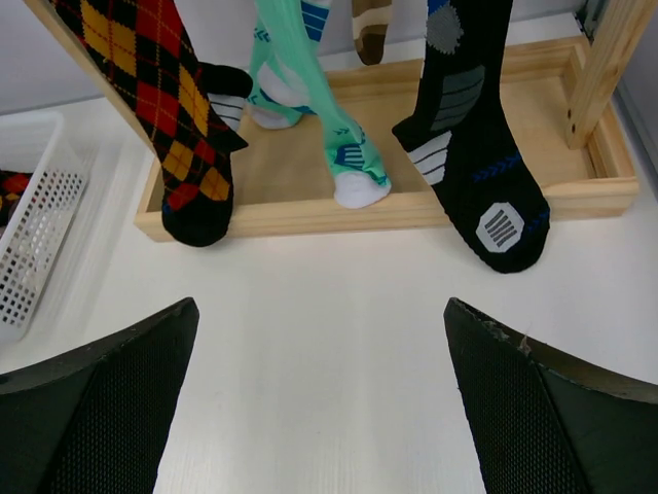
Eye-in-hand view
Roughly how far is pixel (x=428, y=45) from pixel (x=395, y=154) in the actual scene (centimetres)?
27 centimetres.

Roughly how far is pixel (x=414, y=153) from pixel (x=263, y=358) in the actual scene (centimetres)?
27 centimetres.

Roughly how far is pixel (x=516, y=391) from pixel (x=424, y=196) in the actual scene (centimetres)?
37 centimetres.

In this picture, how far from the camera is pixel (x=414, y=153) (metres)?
0.37 metres.

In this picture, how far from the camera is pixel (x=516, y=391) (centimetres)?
9 centimetres.

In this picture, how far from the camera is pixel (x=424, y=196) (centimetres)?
44 centimetres.

